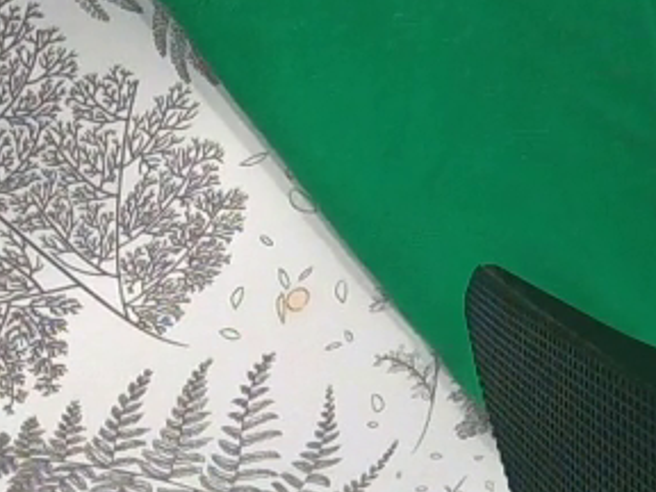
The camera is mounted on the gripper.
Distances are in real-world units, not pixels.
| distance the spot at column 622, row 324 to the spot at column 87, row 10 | 8.8in |
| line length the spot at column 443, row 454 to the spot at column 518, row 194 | 4.2in |
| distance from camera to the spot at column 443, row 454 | 12.8in |
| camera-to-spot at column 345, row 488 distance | 12.2in |
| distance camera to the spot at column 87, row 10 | 7.2in |
